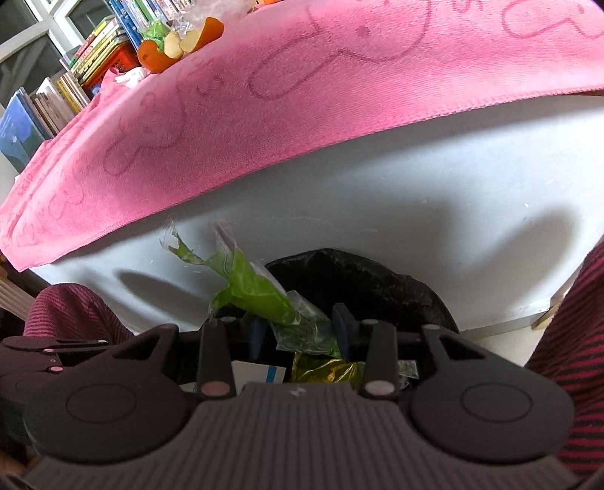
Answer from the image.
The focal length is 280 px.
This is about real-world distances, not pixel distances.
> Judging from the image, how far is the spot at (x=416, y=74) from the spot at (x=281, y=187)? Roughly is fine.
Close to 6 inches.
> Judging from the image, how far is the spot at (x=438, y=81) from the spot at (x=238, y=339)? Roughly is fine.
Close to 6 inches.
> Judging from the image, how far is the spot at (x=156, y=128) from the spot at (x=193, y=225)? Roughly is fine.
Close to 7 inches.
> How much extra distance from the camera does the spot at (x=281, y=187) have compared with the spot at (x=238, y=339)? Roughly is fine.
6 inches behind.
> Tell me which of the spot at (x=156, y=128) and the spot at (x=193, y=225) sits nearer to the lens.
The spot at (x=156, y=128) is closest.
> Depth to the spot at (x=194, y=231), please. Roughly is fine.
Somewhere near 12 inches.
